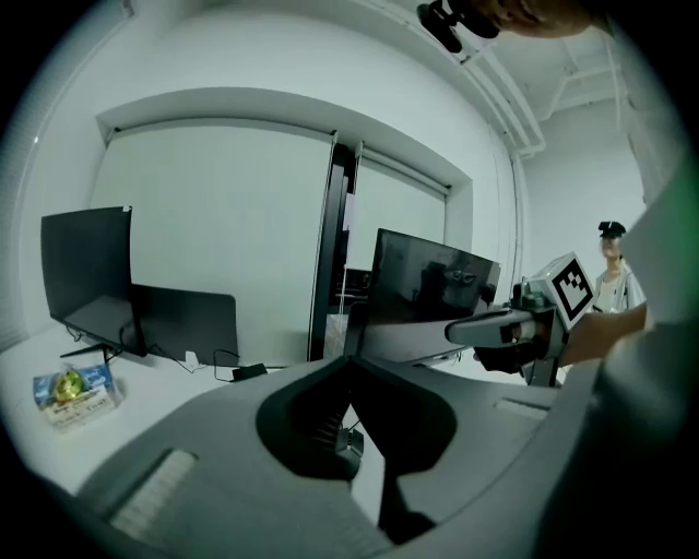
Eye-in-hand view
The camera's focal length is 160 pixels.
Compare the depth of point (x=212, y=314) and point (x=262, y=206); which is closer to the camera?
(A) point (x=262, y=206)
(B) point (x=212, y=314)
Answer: B
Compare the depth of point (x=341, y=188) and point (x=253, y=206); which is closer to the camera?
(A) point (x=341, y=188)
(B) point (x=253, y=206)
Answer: B
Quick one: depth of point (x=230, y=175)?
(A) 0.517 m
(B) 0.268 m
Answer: A
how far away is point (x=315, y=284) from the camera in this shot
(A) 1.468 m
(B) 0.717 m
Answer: B
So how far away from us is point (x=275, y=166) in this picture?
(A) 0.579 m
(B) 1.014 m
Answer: A
